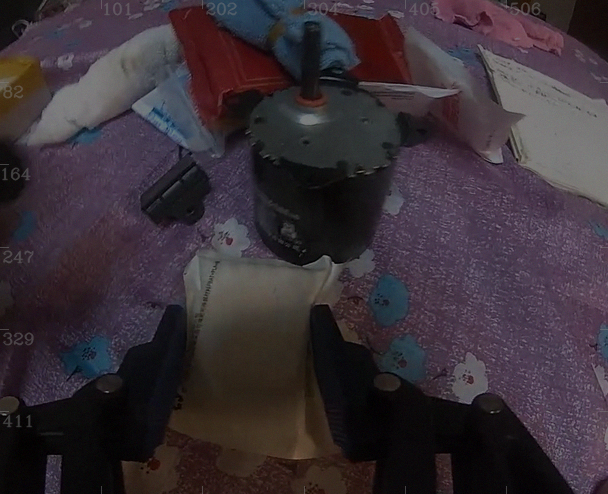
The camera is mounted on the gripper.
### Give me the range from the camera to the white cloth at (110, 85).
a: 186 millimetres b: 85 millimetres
a

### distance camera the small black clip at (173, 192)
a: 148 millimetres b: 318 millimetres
a

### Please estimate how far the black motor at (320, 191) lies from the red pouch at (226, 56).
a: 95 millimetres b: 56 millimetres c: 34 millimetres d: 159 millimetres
a

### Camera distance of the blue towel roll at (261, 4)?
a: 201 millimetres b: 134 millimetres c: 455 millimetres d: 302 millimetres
b

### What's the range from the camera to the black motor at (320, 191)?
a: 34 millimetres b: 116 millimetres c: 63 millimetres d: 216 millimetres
b

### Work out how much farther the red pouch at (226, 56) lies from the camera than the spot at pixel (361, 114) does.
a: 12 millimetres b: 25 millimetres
b

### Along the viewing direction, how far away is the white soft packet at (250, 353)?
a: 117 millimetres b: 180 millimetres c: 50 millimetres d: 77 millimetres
a

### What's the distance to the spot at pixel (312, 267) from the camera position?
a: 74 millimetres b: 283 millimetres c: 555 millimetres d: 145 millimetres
d

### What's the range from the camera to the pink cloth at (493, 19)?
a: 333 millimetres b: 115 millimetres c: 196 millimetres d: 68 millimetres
a

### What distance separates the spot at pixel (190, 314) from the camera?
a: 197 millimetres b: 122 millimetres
b

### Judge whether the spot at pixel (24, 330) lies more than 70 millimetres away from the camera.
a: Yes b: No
a

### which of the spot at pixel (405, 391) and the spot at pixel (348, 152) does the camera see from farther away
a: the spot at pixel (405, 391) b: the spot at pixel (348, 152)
b

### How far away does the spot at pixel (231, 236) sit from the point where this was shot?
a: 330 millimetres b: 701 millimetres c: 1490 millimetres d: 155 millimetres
d

